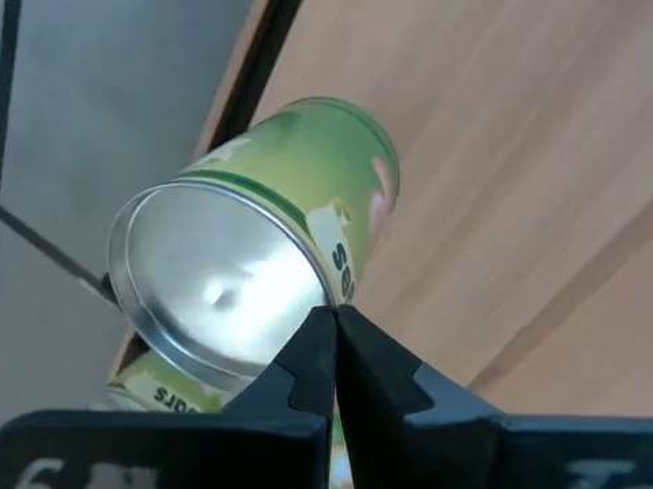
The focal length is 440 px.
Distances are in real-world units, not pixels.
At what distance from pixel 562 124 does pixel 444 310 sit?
0.116 m

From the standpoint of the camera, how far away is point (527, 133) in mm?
222

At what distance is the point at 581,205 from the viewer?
0.226 m

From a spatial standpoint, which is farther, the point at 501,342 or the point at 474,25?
the point at 501,342

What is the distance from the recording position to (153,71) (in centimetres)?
126.1

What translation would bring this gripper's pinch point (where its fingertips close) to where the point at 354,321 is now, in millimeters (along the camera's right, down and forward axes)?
(5, -4, -15)

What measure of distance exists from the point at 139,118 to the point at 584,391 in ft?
4.506

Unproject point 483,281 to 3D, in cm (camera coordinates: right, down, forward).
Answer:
(8.7, 2.1, 25.4)

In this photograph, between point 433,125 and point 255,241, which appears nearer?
point 255,241

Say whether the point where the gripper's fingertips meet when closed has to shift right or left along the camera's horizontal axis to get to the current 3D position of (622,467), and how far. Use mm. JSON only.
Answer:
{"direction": "right", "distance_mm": 23}

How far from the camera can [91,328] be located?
1777mm

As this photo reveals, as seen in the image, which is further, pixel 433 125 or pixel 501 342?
pixel 501 342

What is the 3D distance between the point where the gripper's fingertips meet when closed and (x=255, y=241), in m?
0.031

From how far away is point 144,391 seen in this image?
0.242 m

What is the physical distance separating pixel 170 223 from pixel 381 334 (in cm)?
6.7

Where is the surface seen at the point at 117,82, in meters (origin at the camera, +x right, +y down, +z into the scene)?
(-0.650, -0.505, 1.317)

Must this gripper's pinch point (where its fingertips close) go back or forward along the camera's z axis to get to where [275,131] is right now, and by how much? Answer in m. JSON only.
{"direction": "forward", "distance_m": 0.029}

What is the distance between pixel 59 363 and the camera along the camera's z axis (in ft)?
6.407

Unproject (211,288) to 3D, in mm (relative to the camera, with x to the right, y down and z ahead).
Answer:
(-34, 13, 128)

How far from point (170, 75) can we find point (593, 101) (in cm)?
126.0

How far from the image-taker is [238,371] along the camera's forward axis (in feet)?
0.445

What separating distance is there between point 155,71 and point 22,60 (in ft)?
1.868

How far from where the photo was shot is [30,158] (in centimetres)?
155.4

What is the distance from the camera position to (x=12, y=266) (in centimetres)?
182.4

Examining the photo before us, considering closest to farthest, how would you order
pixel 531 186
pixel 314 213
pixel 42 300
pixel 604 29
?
pixel 314 213 → pixel 604 29 → pixel 531 186 → pixel 42 300

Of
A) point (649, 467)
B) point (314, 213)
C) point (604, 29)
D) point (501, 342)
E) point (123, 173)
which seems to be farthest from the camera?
point (123, 173)

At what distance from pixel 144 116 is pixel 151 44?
21.1cm
